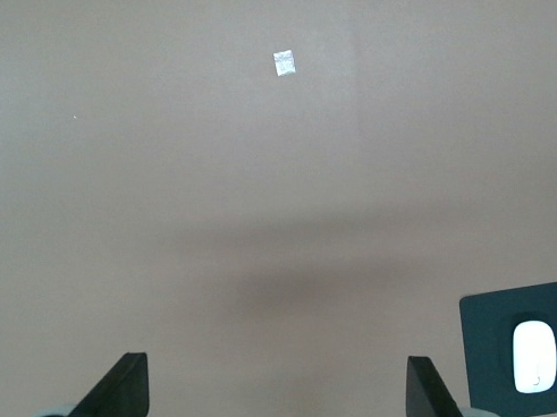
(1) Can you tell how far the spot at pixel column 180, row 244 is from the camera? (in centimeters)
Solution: 63cm.
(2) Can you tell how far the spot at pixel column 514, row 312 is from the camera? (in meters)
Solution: 0.61m.
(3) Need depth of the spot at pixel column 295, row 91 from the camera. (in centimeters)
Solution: 58cm.
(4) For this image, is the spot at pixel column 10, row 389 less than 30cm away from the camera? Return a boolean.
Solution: False
